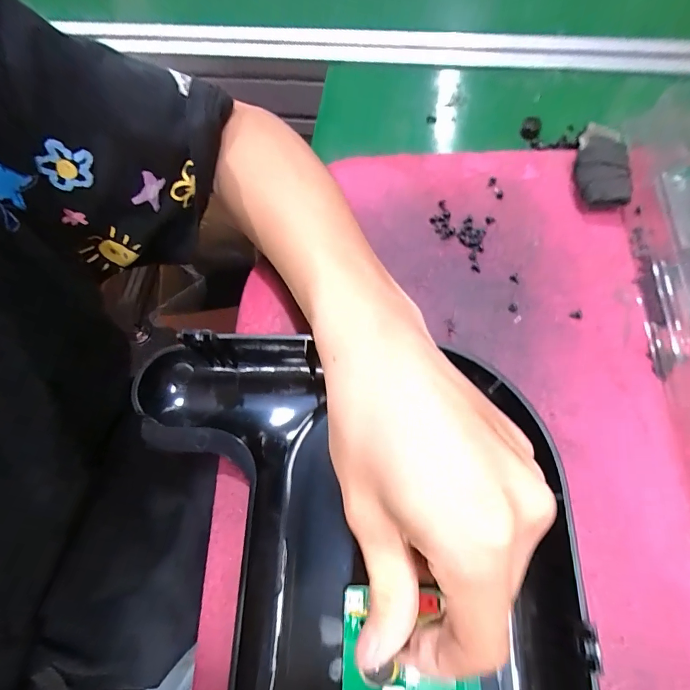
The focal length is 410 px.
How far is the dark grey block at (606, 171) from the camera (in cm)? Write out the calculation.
Edges: (602, 125), (602, 209)
Actual span: about 5.6 cm
Span in pixels = 209 - 125 = 84 px
Distance = focal length * actual span / span in pixels = 410 * 5.6 / 84 = 27.3 cm
